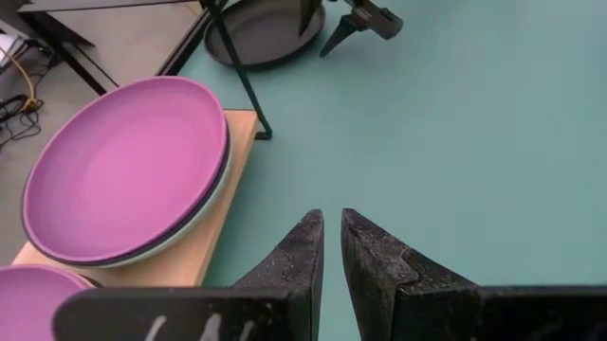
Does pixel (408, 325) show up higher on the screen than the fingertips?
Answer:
no
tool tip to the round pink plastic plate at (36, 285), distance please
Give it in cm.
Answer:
25.8
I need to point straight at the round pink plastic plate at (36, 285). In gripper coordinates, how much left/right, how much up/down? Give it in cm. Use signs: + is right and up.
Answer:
(-21.7, -10.5)
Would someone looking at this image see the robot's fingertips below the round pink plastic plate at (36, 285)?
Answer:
no
